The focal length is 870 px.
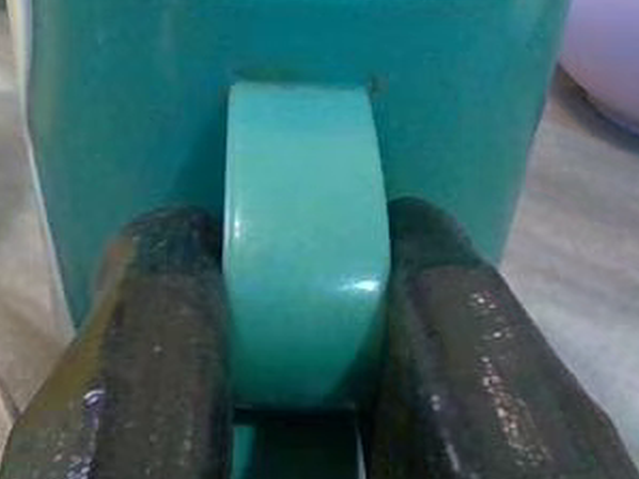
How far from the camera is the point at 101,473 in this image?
57 mm

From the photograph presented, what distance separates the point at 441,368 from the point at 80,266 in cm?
7.9

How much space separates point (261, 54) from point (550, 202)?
18.2 centimetres

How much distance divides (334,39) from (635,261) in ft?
0.563

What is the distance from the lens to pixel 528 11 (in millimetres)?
104

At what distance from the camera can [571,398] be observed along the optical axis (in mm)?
65

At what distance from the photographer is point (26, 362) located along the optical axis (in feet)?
0.555

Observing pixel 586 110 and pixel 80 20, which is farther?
pixel 586 110

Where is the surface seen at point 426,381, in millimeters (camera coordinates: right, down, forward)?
(8, 11, 65)

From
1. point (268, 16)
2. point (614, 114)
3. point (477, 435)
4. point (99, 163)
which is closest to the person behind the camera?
point (477, 435)

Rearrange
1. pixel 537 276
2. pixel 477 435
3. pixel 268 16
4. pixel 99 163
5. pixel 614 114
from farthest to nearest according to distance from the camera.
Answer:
pixel 614 114 → pixel 537 276 → pixel 99 163 → pixel 268 16 → pixel 477 435

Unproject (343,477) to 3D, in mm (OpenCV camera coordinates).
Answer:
(2, 23, 84)

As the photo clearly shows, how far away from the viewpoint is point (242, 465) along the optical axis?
8.4 cm

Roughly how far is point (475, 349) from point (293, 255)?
18 millimetres

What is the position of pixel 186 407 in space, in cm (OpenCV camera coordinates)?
(-1.0, 1.2, 6.1)

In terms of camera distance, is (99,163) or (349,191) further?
(99,163)

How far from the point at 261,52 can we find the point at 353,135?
15mm

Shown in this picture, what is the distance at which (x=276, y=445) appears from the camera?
0.274ft

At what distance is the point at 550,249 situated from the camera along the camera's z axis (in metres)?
0.237

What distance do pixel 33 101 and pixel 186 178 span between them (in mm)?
33

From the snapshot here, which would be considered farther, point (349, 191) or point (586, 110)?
point (586, 110)

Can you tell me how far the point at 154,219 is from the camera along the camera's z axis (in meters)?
0.085

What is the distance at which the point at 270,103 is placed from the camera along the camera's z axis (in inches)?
3.52
